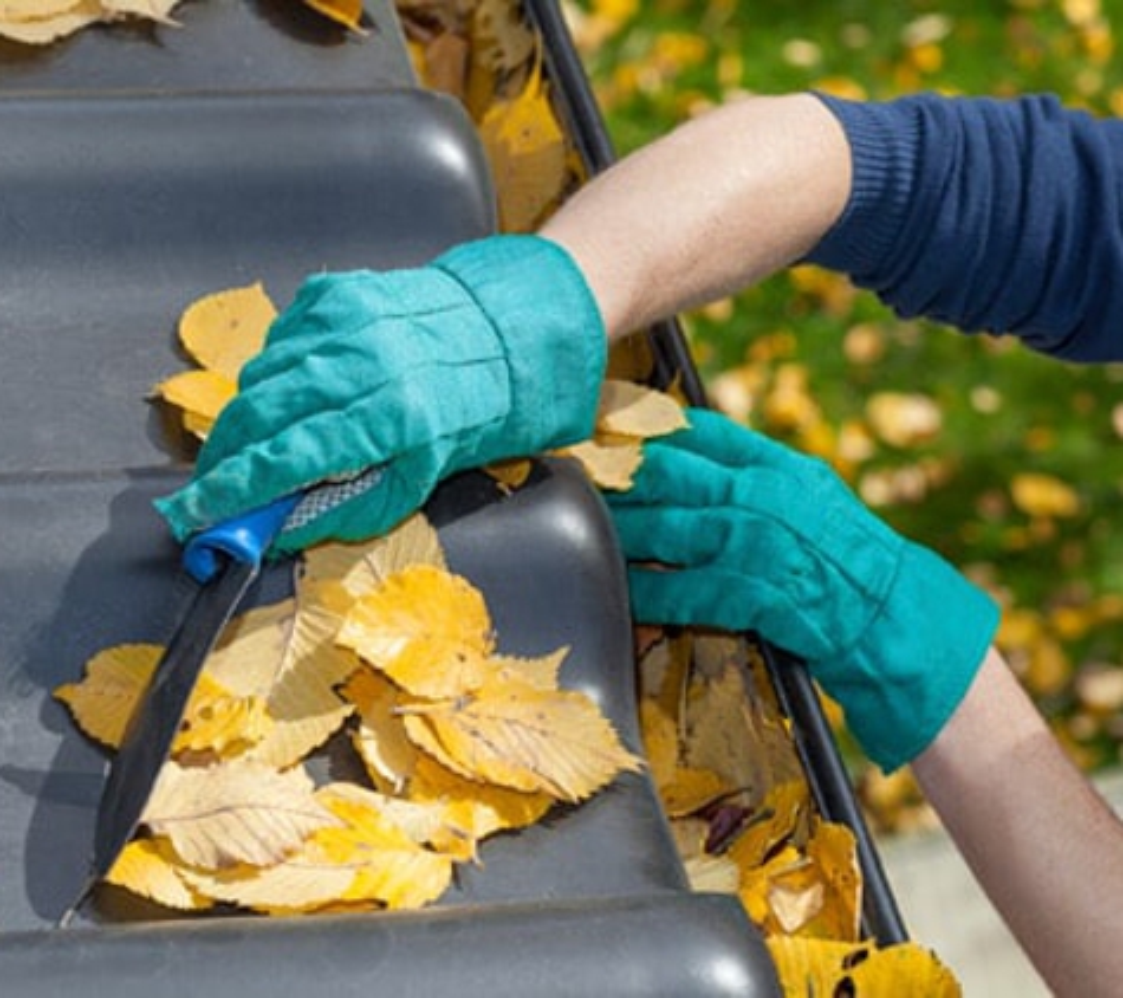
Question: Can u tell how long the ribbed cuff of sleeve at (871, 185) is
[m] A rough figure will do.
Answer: 0.1 m end to end.

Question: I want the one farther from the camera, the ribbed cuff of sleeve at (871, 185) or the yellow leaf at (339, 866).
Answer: It would be the ribbed cuff of sleeve.

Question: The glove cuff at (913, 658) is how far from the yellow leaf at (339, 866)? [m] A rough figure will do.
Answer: ~0.4 m

